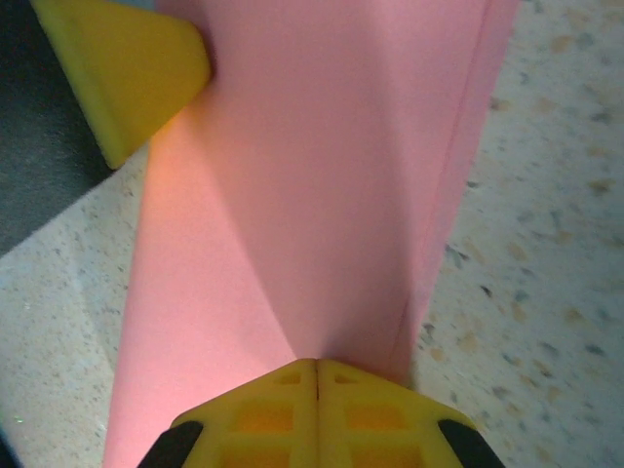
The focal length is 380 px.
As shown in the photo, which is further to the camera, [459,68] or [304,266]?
[304,266]

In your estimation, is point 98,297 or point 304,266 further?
point 98,297

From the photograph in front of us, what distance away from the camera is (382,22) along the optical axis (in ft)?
0.24

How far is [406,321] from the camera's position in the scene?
0.08m

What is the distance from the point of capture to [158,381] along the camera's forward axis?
0.14 metres

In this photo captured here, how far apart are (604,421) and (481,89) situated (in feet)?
0.19

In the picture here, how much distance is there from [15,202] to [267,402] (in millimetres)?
65

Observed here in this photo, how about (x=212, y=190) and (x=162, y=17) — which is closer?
(x=162, y=17)

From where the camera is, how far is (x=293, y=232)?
3.65 inches

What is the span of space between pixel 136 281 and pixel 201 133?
6.8 centimetres

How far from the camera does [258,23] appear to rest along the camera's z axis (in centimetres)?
9.0

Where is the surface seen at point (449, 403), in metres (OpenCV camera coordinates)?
(0.027, 0.033, 0.076)

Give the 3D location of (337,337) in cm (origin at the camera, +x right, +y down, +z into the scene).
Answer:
(0.6, 2.3, 8.9)

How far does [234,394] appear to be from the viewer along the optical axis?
0.07 m

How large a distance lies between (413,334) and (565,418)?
2.9cm

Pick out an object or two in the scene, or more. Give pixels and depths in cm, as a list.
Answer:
- paper (322, 195): 8.6 cm

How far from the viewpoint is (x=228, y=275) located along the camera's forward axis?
110mm

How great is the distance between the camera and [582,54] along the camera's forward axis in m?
0.06
